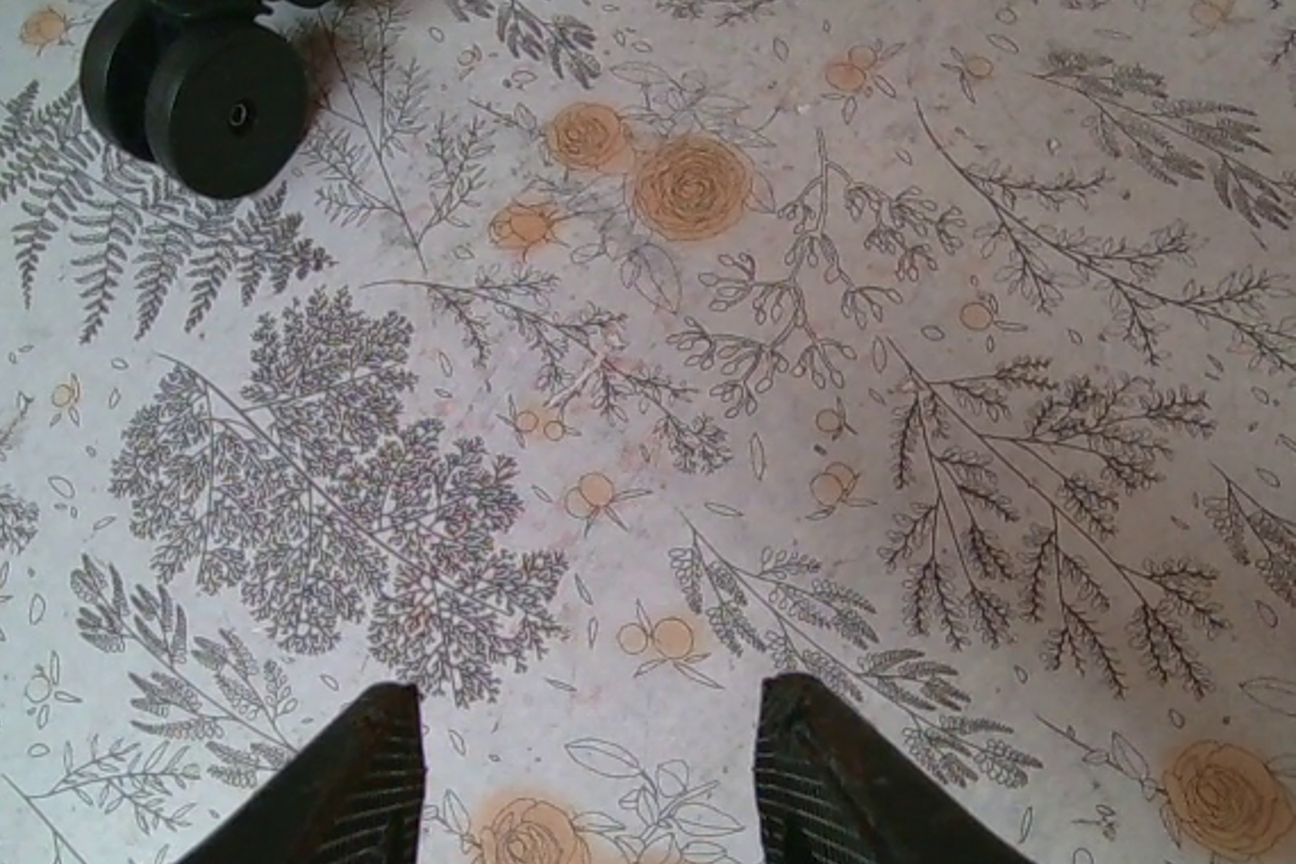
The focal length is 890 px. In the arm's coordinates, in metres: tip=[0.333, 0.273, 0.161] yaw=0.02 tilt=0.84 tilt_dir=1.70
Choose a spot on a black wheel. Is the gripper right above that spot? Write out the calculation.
Black wheel: at (228, 103)
Spot straight below the gripper: (653, 744)
Offset right in the image ≈ -0.122 m
Offset up in the image ≈ 0.187 m
Image right, in the arm's axes = (cos(yaw), sin(yaw)) = (cos(0.02), sin(0.02)) = (1.000, 0.020)
Image up, in the arm's axes = (-sin(yaw), cos(yaw)) = (-0.020, 1.000)
Move = offset right × image right + offset up × image up = -0.122 × (1.000, 0.020) + 0.187 × (-0.020, 1.000) = (-0.126, 0.185) m
Target = tip + move = (0.333, 0.273) + (-0.126, 0.185) = (0.207, 0.458) m
Length of the move = √((-0.126)² + 0.185²) = 0.224 m
Lined up (within 0.02 m)? 0.224 ≥ 0.02, so no
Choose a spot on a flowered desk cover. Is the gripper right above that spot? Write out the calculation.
Flowered desk cover: at (762, 269)
Spot straight below the gripper: (653, 744)
Offset right in the image ≈ 0.039 m
Offset up in the image ≈ 0.137 m
Image right, in the arm's axes = (cos(yaw), sin(yaw)) = (cos(0.02), sin(0.02)) = (1.000, 0.020)
Image up, in the arm's axes = (-sin(yaw), cos(yaw)) = (-0.020, 1.000)
Move = offset right × image right + offset up × image up = 0.039 × (1.000, 0.020) + 0.137 × (-0.020, 1.000) = (0.036, 0.138) m
Target = tip + move = (0.333, 0.273) + (0.036, 0.138) = (0.369, 0.411) m
Length of the move = √(0.036² + 0.138²) = 0.143 m
Lined up (within 0.02 m)? 0.143 ≥ 0.02, so no
